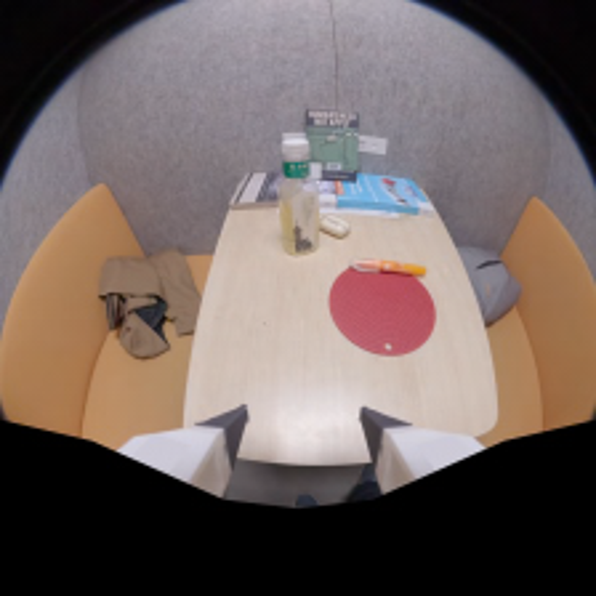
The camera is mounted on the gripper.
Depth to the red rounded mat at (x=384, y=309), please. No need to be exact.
13 inches
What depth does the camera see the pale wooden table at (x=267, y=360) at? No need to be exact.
11 inches
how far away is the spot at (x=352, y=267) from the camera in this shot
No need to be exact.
15 inches
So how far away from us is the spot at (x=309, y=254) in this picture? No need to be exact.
16 inches
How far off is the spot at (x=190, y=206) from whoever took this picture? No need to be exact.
28 inches
